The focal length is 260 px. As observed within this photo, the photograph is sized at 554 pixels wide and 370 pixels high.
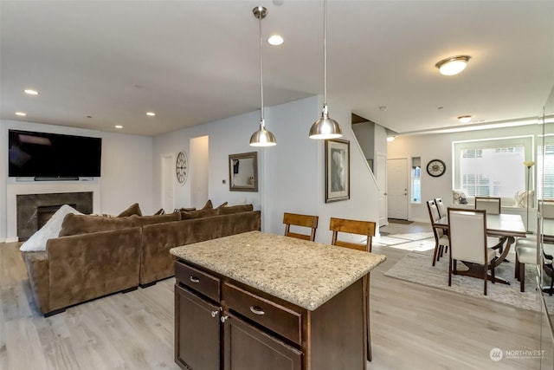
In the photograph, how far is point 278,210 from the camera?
470 cm

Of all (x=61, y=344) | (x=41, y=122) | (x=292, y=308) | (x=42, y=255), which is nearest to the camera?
(x=292, y=308)

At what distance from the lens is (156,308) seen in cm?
275

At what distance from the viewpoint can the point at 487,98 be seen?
4.16 metres

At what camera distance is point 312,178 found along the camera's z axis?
421 centimetres

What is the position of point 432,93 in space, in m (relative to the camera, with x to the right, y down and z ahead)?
(2.34, -1.38, 3.91)

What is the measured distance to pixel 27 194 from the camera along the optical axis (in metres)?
5.82

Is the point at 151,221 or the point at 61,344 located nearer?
the point at 61,344

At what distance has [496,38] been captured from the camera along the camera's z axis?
7.82ft

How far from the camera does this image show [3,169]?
18.4 ft

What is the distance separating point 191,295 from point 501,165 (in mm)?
8109

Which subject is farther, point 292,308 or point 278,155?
point 278,155

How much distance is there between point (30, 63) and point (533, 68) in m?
5.68

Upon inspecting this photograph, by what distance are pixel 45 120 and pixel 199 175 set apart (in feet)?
11.2

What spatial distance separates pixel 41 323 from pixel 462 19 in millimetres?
4601

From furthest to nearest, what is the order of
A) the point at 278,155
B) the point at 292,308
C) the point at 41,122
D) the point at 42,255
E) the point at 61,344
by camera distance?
1. the point at 41,122
2. the point at 278,155
3. the point at 42,255
4. the point at 61,344
5. the point at 292,308

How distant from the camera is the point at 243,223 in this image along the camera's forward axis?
436cm

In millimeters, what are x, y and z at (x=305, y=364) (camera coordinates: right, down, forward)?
(120, 761, 1104)

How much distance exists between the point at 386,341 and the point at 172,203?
6.67 meters

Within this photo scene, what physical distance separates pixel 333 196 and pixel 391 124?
2.90 meters

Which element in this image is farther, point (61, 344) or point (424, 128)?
point (424, 128)

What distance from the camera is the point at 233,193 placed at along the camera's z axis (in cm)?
553

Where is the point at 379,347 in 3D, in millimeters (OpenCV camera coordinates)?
(837, 1321, 2119)
